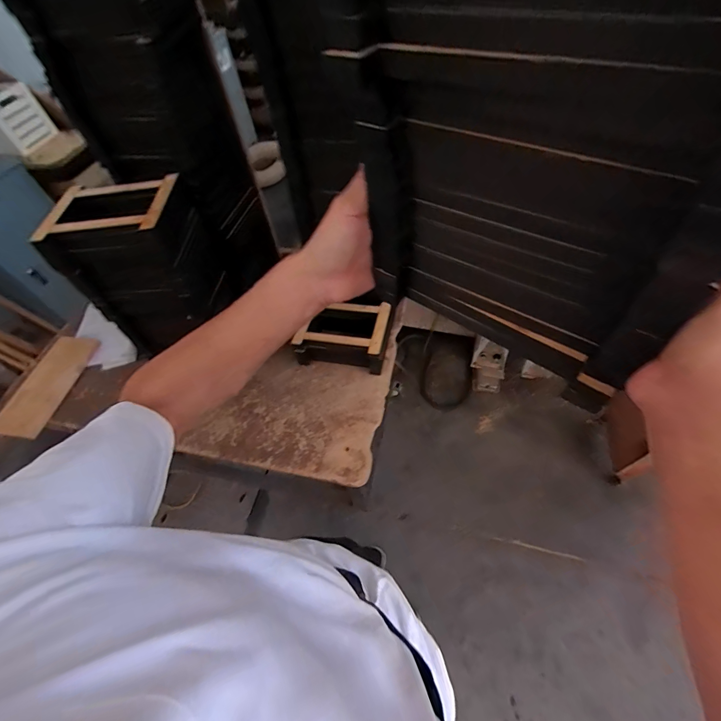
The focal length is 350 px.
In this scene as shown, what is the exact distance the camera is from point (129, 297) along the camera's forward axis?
85.5 centimetres

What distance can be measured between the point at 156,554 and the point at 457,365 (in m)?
1.717

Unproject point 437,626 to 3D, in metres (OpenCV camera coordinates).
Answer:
(0.270, 0.939, 1.246)

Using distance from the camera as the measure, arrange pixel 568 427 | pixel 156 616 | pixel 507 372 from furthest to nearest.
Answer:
pixel 507 372 → pixel 568 427 → pixel 156 616

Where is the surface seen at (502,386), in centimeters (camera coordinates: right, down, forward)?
(70.9, 12.9, 176.6)

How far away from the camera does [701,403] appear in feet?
0.671

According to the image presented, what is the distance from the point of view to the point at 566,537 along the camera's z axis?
150.7 cm

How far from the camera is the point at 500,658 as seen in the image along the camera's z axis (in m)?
1.211

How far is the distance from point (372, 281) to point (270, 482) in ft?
4.566

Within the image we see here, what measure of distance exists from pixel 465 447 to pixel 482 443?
0.274 feet

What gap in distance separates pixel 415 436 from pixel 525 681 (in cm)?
91.8

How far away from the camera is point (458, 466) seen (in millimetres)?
1589

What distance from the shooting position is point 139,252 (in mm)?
750

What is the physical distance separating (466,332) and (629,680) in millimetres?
1398

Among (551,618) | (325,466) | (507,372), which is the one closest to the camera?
(325,466)

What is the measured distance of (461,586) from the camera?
1340mm

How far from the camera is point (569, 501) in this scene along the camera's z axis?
5.019 ft

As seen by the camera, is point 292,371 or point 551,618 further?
point 551,618

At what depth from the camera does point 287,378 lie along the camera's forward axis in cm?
106.0

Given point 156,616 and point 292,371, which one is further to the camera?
point 292,371

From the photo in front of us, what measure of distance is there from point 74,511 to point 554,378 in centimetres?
185.9

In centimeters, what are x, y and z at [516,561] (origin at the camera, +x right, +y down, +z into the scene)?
(58.5, 75.4, 132.8)
